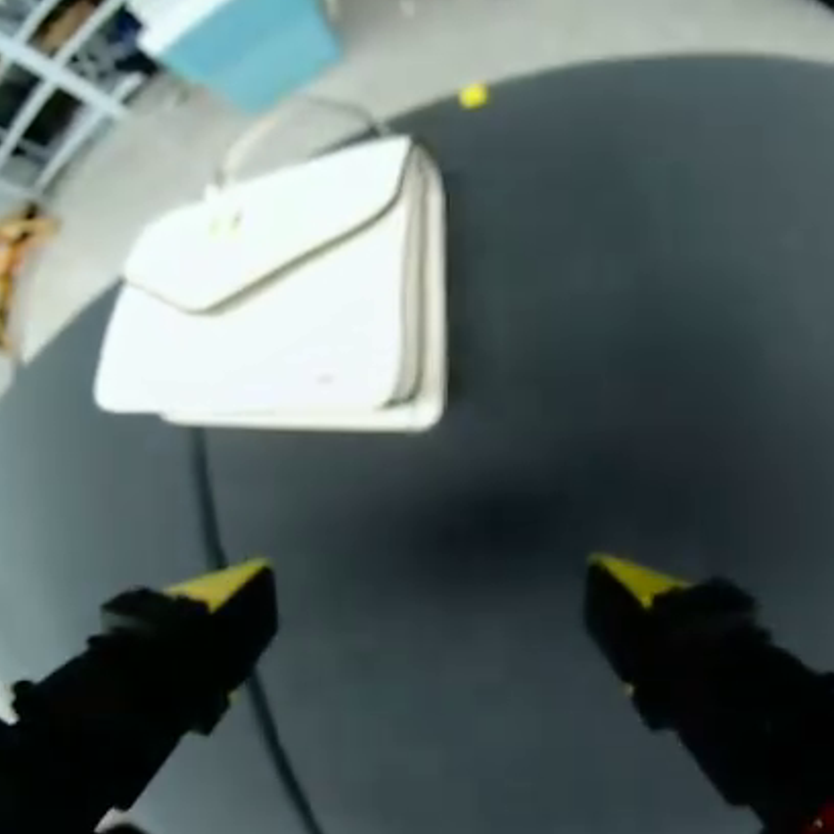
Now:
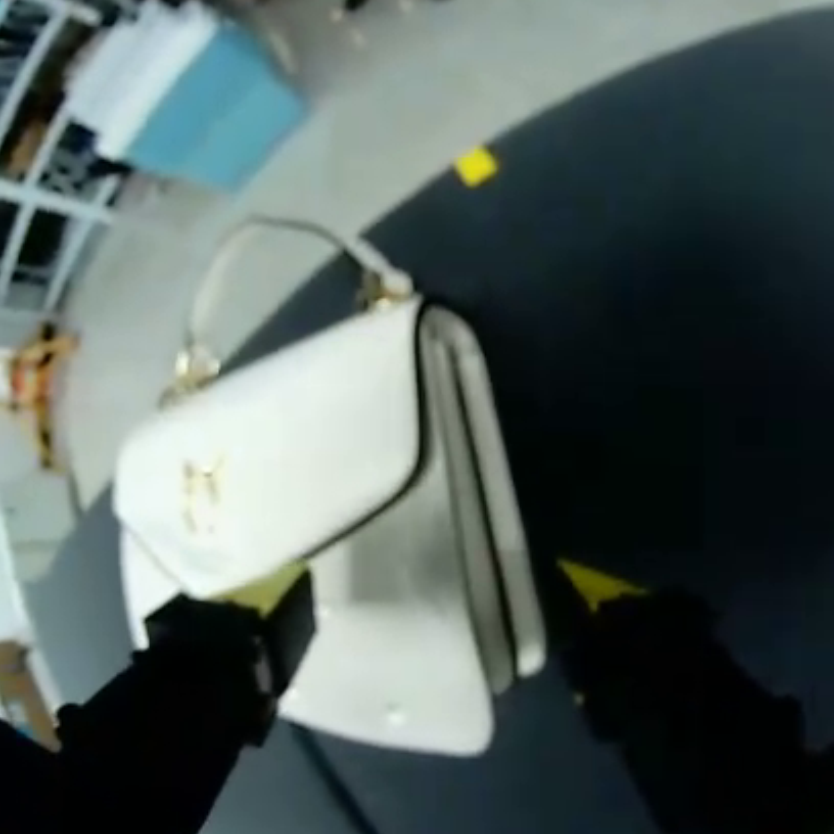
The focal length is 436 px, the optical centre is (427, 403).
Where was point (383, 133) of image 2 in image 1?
[403, 98]
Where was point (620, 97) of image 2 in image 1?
[583, 77]
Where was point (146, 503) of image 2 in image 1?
[159, 258]
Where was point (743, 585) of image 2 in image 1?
[606, 389]
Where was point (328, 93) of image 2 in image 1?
[364, 49]
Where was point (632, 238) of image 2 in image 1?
[561, 153]
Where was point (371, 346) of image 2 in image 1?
[379, 150]
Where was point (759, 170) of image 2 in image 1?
[665, 135]
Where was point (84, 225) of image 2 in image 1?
[96, 116]
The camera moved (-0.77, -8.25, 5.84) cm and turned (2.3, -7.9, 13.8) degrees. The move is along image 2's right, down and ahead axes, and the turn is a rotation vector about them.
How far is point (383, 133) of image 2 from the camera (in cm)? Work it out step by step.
In image 1: (403, 98)
Lens distortion: too large to triangulate
Depth by eye ≈ 115.0 cm
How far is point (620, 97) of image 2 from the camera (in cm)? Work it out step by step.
In image 1: (583, 77)
Lens distortion: too large to triangulate
Depth by eye ≈ 13.2 cm
